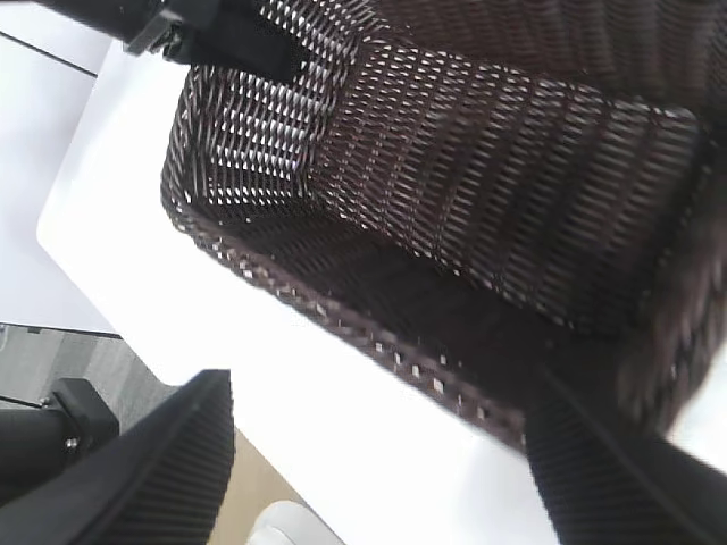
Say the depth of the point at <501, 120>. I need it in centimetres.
It's 35.6 centimetres away.

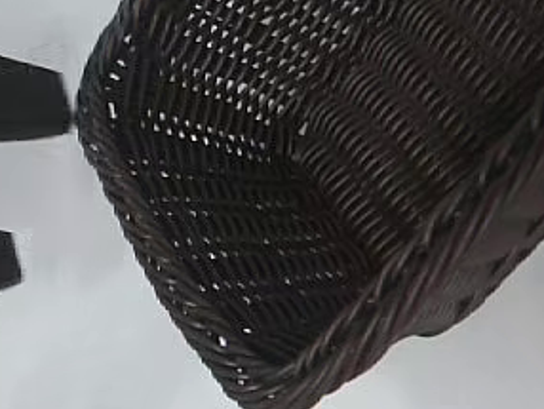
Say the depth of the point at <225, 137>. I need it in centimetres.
It's 43.8 centimetres away.

